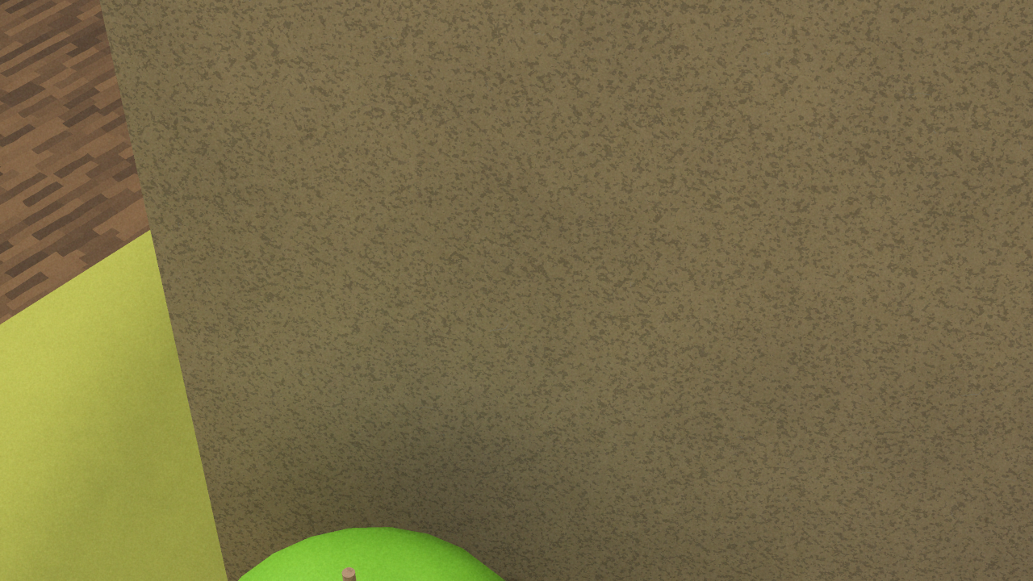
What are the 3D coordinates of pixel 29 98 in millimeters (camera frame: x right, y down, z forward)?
(-470, -185, 1725)

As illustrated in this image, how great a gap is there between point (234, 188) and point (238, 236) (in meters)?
0.012

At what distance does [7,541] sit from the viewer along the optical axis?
0.456m

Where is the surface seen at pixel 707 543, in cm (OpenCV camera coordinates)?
(4.1, 5.4, 38.5)

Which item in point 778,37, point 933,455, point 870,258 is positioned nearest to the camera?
point 778,37

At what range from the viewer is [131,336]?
1.682 ft

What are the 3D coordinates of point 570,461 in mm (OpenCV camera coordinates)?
(11, 36, 379)

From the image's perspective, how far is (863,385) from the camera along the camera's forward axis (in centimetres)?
34.5

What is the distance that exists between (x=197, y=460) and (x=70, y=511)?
0.115 feet

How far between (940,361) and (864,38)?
7.3 centimetres

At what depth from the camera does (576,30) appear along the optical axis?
1.007ft

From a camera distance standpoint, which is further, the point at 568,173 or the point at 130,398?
the point at 130,398

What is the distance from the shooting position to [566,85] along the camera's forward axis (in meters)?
0.315

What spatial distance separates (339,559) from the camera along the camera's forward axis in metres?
0.355

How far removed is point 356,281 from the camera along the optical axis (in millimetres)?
359

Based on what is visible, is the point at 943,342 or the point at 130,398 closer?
the point at 943,342

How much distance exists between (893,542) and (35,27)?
5.212 ft

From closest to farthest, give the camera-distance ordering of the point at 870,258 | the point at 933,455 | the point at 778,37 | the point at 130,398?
the point at 778,37
the point at 870,258
the point at 933,455
the point at 130,398

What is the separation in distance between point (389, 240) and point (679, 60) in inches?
2.94

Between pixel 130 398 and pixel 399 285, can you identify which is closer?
pixel 399 285

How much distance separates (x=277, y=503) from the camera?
41.2 cm

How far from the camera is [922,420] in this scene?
347 millimetres

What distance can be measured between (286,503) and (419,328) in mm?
71
